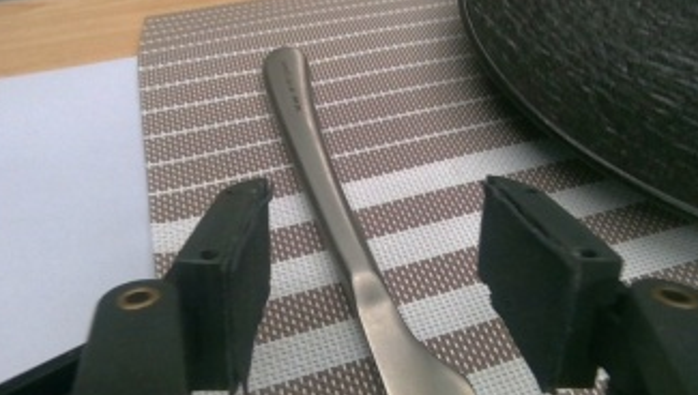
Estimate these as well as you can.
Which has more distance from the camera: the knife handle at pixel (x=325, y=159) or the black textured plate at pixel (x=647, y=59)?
It's the black textured plate.
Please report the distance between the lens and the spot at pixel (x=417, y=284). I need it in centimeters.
Close to 13.6 centimeters.
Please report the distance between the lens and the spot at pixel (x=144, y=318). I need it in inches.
2.4 inches or so.
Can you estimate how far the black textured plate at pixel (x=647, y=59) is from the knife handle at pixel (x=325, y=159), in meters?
approx 0.133 meters
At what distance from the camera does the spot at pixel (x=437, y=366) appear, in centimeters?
Roughly 12.1 centimeters from the viewpoint.
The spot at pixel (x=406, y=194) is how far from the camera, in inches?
I'd say 6.1 inches.
